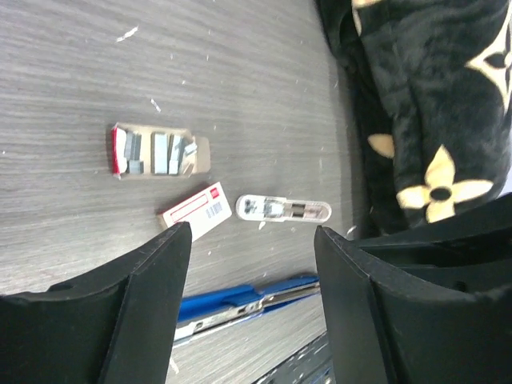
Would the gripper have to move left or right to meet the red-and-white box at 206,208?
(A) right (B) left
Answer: B
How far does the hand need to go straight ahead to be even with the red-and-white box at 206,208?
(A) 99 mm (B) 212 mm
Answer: A
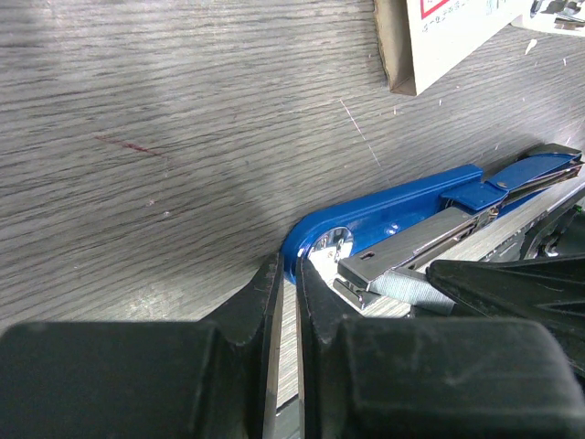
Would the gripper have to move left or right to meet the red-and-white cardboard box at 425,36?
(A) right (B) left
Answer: A
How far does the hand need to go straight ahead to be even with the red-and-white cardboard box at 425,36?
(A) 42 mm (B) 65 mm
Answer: A
